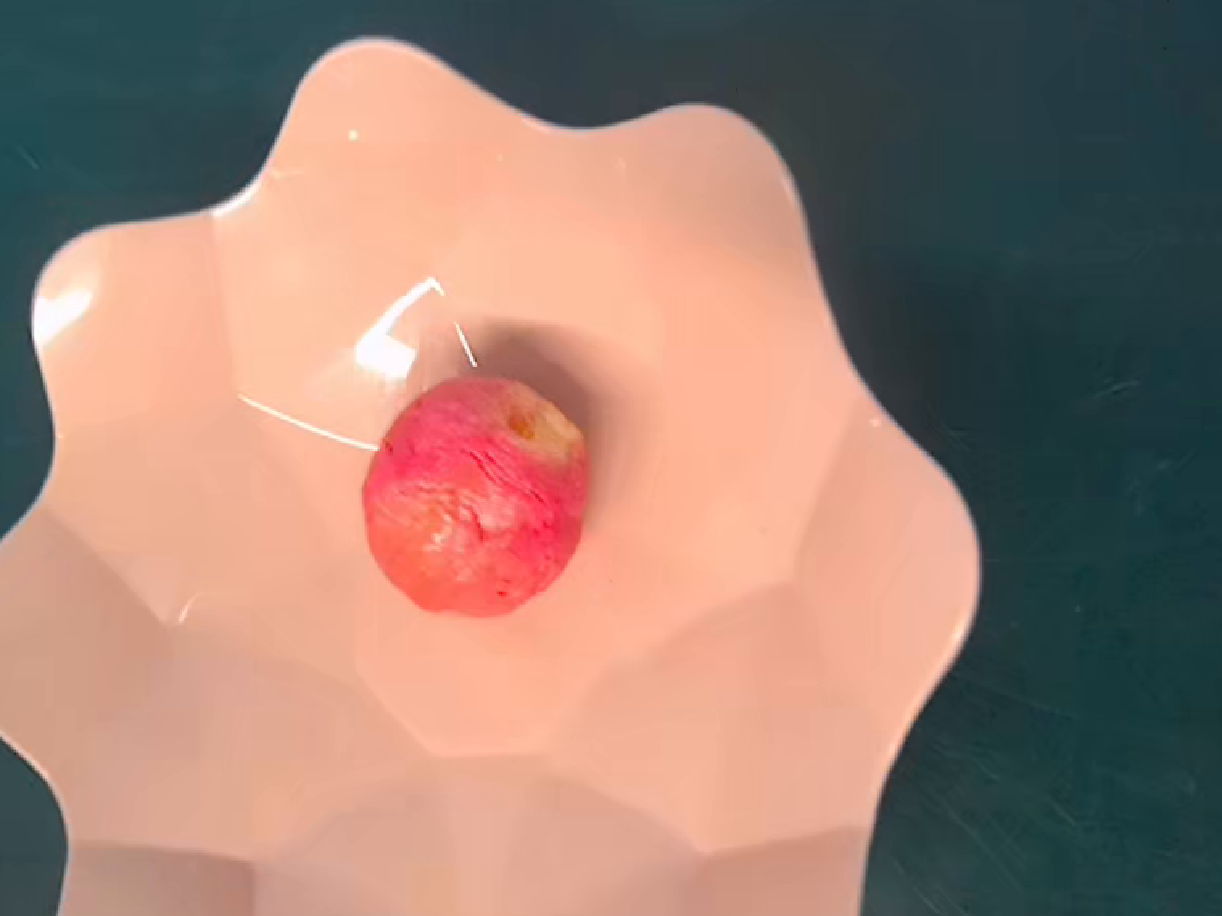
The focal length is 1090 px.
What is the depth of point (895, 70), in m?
0.29
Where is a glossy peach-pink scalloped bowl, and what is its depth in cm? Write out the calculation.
Position in the image: (470, 862)
Opposite edges: (26, 514), (894, 753)
Size in the image = √((894 - 26)² + (753 - 514)²) = 900 px
Actual size ≈ 22.7 cm
Depth = focal length · actual size / size in the image = 1090 · 22.7 / 900 = 27.5 cm
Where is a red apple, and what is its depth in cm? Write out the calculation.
Position in the image: (470, 499)
Opposite edges: (367, 476), (584, 516)
Size in the image = √((584 - 367)² + (516 - 476)²) = 221 px
Actual size ≈ 5.6 cm
Depth = focal length · actual size / size in the image = 1090 · 5.6 / 221 = 27.6 cm
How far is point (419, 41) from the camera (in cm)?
32.7
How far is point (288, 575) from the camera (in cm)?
31.8
